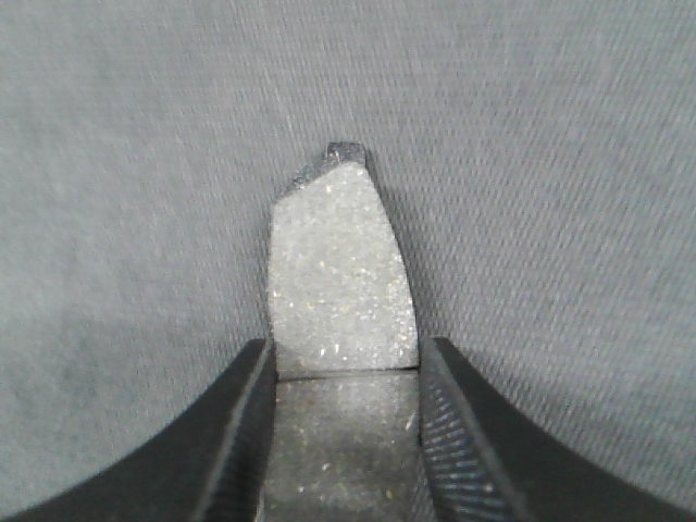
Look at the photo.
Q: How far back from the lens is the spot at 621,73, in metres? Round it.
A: 0.13
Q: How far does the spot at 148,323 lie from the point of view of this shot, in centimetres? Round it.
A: 16
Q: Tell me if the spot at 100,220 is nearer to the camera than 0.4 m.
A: Yes.
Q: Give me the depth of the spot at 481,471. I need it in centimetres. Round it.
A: 7
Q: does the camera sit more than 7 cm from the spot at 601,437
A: Yes.
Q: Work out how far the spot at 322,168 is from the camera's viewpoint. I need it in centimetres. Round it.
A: 13
